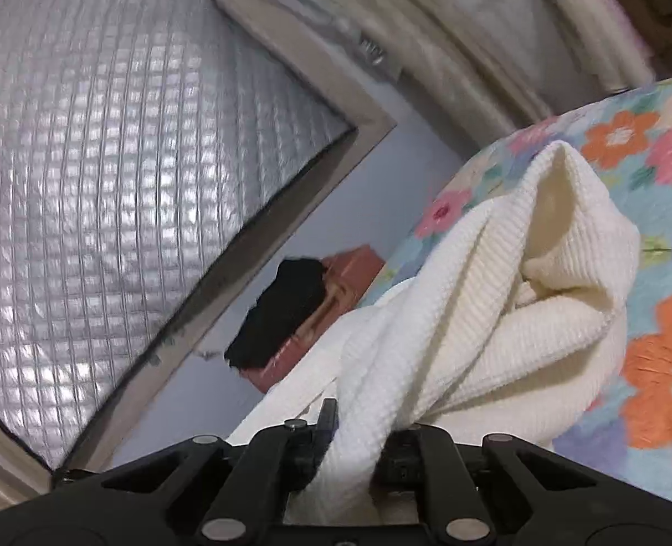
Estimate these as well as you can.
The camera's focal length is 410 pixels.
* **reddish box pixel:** x=346, y=276
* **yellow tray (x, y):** yellow tray not visible
